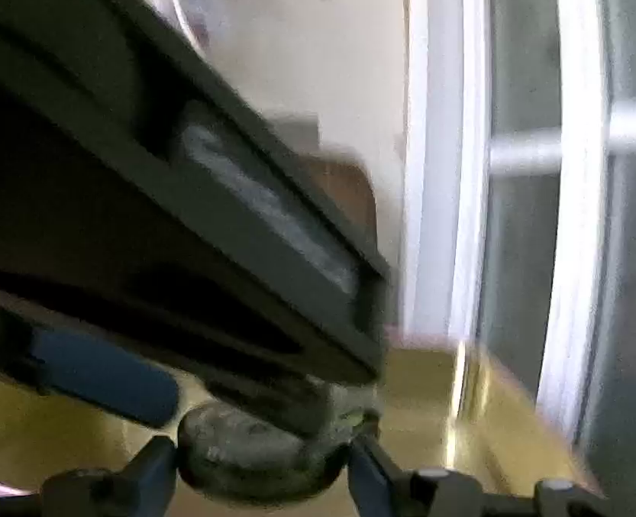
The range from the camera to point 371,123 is 22.9 inches.
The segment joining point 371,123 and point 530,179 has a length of 7.3 inches.
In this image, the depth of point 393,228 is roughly 23.4 inches.
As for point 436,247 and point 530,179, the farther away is point 436,247.
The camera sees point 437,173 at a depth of 22.1 inches.
